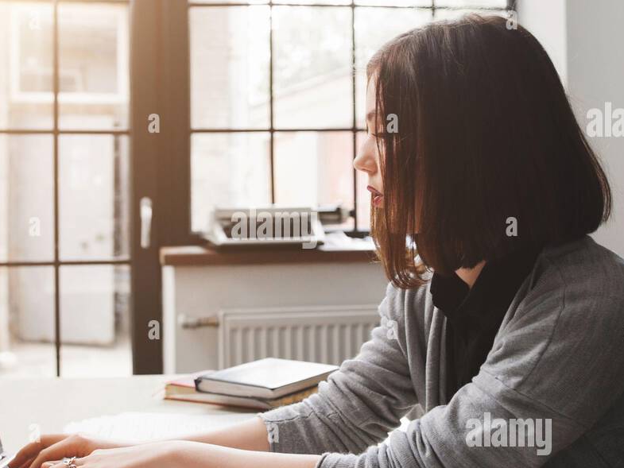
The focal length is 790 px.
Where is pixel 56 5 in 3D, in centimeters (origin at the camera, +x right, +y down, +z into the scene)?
(-87, -77, 267)

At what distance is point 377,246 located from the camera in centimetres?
120

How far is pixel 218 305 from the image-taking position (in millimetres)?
2540

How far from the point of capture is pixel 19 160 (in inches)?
104

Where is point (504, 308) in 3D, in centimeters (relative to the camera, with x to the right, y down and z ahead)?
(23, 9, 95)

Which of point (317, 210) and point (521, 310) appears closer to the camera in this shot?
point (521, 310)

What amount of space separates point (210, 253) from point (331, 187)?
0.58m

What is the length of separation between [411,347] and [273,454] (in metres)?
0.33

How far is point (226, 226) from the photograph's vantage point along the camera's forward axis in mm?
2483

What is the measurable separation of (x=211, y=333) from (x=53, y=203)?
0.72 metres

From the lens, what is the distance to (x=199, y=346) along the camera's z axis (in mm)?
2514

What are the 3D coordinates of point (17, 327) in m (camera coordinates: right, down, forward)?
(-1.01, 0.32, 2.66)

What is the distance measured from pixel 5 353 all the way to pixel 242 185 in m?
1.02

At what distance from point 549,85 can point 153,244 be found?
1935 millimetres

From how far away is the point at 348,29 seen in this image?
2.85 meters

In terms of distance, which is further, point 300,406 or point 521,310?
point 300,406

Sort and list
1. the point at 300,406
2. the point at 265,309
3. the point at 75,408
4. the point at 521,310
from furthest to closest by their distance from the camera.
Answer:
the point at 265,309 > the point at 75,408 > the point at 300,406 > the point at 521,310

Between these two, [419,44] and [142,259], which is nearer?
[419,44]

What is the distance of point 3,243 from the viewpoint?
8.65ft

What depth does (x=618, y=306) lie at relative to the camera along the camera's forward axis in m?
0.85

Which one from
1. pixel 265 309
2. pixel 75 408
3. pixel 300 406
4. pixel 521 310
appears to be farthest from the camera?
pixel 265 309

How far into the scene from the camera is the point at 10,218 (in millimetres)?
2638

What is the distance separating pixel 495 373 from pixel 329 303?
1.78m
